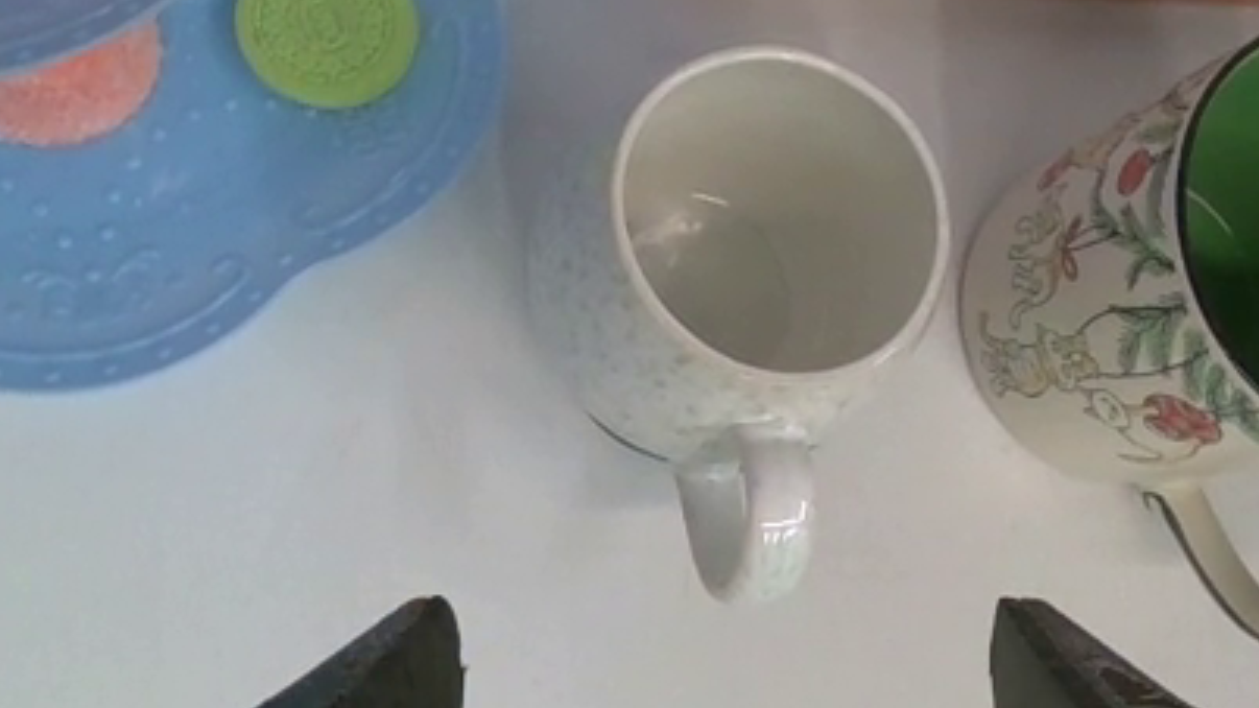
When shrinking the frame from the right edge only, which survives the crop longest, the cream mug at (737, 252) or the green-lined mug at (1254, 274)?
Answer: The cream mug.
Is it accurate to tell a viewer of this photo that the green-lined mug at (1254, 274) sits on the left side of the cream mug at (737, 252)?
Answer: No.
